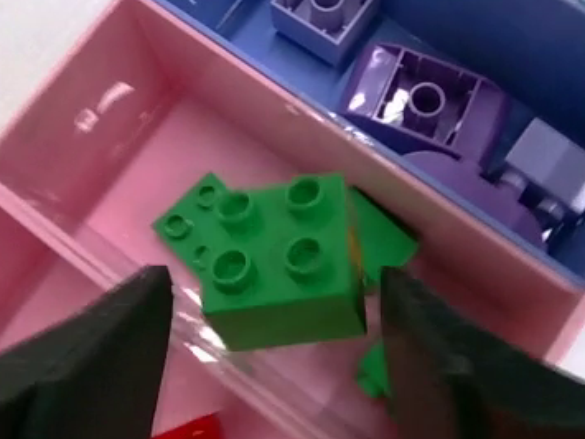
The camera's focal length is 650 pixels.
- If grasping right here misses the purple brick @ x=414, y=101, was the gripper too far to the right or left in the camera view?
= left
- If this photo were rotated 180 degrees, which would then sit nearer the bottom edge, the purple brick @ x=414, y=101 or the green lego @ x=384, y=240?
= the purple brick
